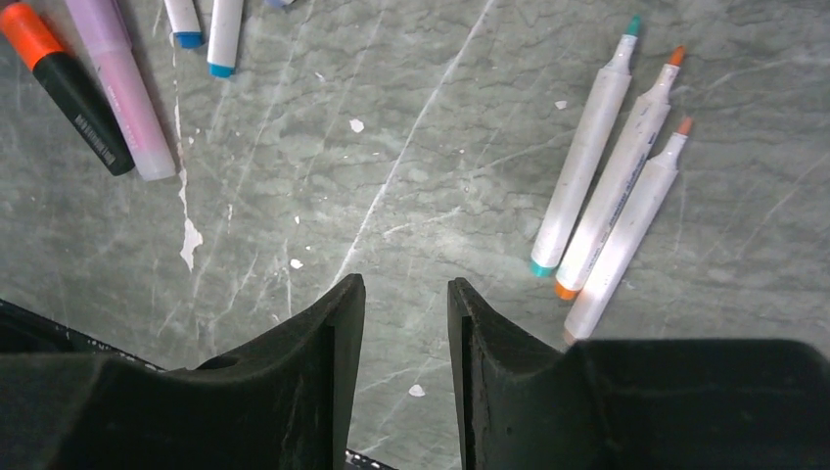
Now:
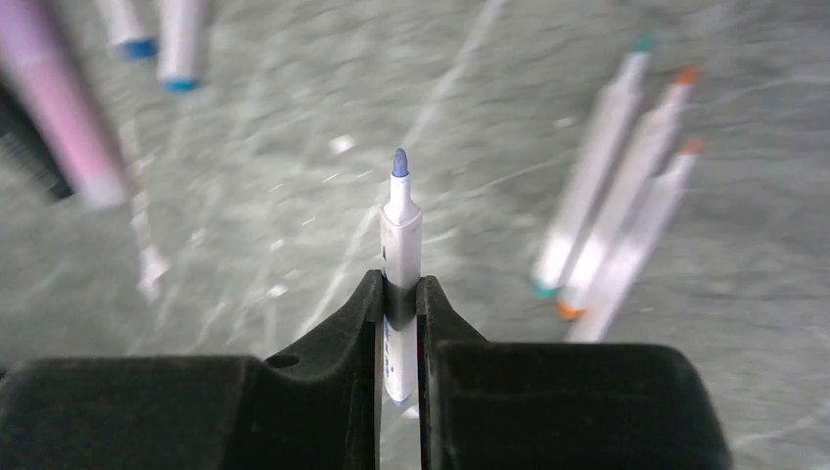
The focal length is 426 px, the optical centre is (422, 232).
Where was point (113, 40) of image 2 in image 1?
[168, 32]
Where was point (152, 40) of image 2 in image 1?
[200, 32]
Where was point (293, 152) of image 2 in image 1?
[314, 132]
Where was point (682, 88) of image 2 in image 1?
[674, 69]
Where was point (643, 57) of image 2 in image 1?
[633, 39]
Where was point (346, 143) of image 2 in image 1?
[361, 124]
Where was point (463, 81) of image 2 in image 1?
[467, 66]
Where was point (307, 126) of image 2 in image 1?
[327, 109]
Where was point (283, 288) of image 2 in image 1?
[301, 261]
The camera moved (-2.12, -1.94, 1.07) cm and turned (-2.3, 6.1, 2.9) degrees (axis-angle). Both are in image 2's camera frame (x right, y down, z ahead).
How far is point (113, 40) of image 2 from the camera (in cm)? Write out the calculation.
In image 1: (168, 32)
Lens distortion: small
Corrected for the turn = (168, 32) rotated by (2.3, -6.1, -2.9) degrees = (84, 10)
Parallax in y = 10 - 40 = -30 px
Pixels from centre = 10 - 232 = -222 px
Depth = (focal length * move down - pixels from centre * move ahead) / parallax = (426 * (-1.94) - (-222) * 1.07) / (-30) = (-826.44 - (-237.54)) / (-30) = -588.9 / (-30) = 19.6 cm
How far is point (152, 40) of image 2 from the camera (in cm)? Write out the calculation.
In image 1: (200, 32)
Lens distortion: small
Corrected for the turn = (200, 32) rotated by (2.3, -6.1, -2.9) degrees = (122, 10)
Parallax in x = 122 - 152 = -30 px
Pixels from centre = 122 - 422 = -300 px
Depth = (focal length * move right - pixels from centre * move ahead) / parallax = (426 * (-2.12) - (-300) * 1.07) / (-30) = (-903.12 - (-321)) / (-30) = -582.12 / (-30) = 19.4 cm
